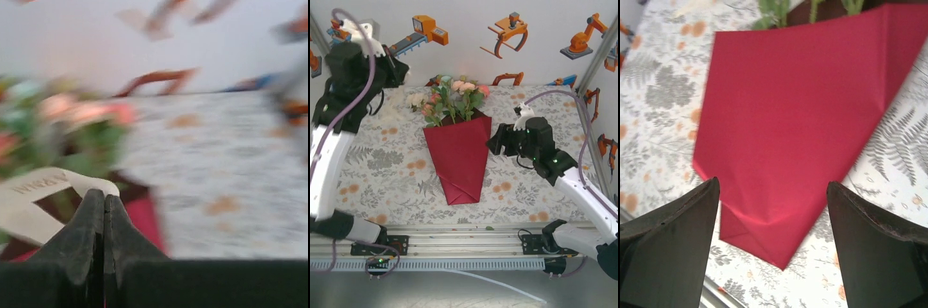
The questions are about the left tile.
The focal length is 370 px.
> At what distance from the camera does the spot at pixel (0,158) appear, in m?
about 0.577 m
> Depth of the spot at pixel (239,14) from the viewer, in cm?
about 71.6 cm
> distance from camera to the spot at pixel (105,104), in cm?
about 78.5 cm
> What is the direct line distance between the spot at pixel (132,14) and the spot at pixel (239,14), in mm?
about 220 mm
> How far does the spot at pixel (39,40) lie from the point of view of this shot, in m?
about 0.594 m
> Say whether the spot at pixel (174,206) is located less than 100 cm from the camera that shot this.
yes
